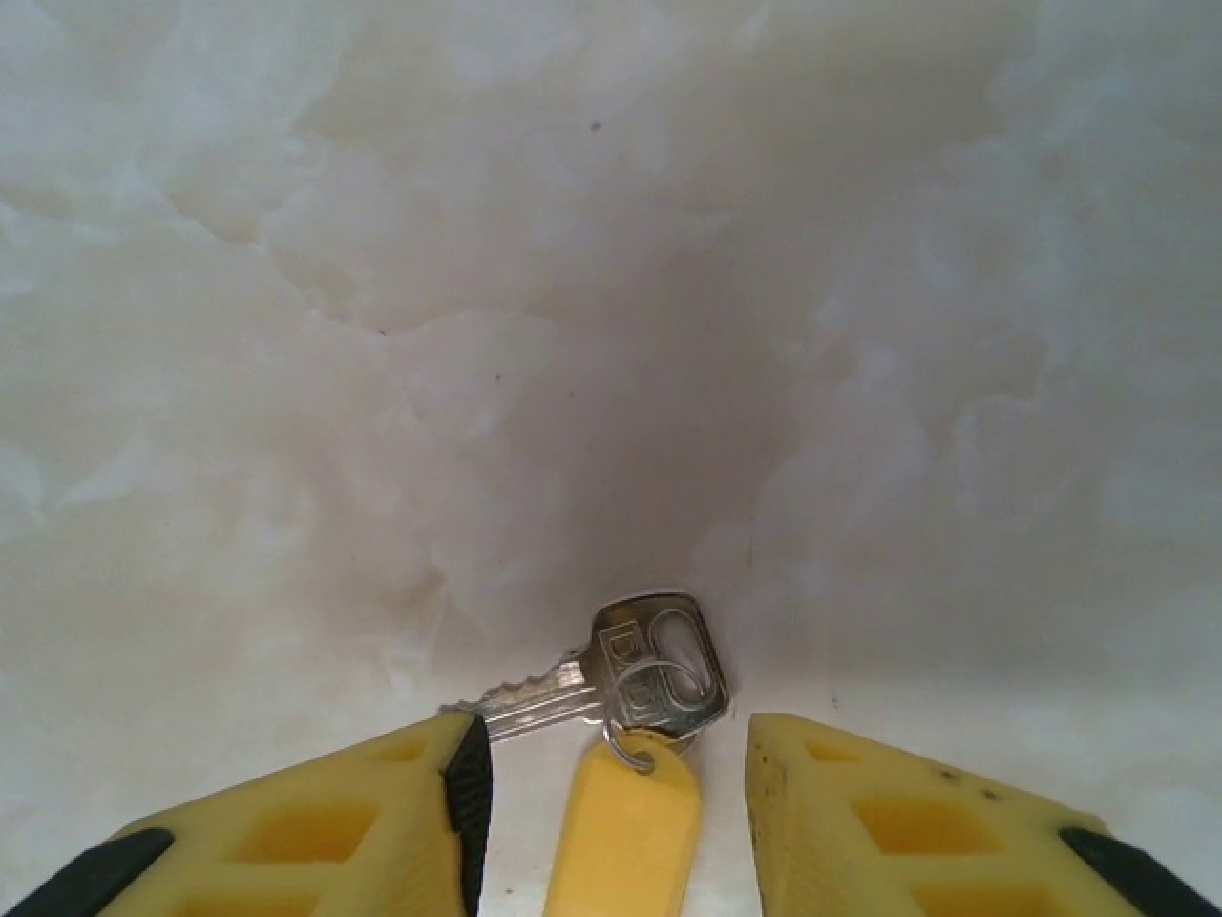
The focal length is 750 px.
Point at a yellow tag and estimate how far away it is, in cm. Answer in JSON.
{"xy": [623, 831], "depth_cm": 12.1}
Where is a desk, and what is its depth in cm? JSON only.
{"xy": [573, 287], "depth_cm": 12.8}
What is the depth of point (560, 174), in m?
0.128
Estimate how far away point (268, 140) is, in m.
0.134
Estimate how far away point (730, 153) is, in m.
0.125
